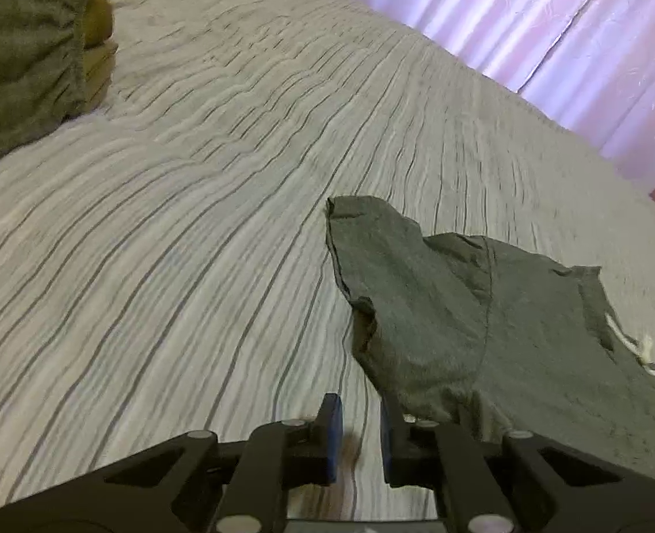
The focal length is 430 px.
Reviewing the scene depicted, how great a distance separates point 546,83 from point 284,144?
1.56 metres

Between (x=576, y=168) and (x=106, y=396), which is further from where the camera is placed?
(x=576, y=168)

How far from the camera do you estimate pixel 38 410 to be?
12.3cm

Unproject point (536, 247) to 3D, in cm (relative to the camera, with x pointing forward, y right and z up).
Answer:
(42.8, 22.6, 2.4)

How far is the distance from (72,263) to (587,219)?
0.69 meters

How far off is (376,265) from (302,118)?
0.19 meters

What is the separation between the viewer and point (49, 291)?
157 millimetres

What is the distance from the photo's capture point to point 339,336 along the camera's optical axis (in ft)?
0.71

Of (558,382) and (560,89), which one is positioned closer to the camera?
(558,382)

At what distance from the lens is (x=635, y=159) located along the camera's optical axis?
147.7 cm

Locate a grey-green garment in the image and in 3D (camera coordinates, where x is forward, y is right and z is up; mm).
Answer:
[488, 335], at (273, 108, -45)

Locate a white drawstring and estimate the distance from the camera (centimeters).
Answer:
[639, 348], 38.3 centimeters

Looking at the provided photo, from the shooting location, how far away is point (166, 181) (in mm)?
240

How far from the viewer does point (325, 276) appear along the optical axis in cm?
24.8

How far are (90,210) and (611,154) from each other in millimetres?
1926

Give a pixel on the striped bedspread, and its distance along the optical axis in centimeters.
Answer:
(143, 276), 18.5 centimeters

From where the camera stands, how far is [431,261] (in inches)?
12.16

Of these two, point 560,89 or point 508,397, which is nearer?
point 508,397

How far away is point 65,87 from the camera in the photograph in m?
0.24

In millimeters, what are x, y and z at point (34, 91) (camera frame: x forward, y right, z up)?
(212, -190, 115)
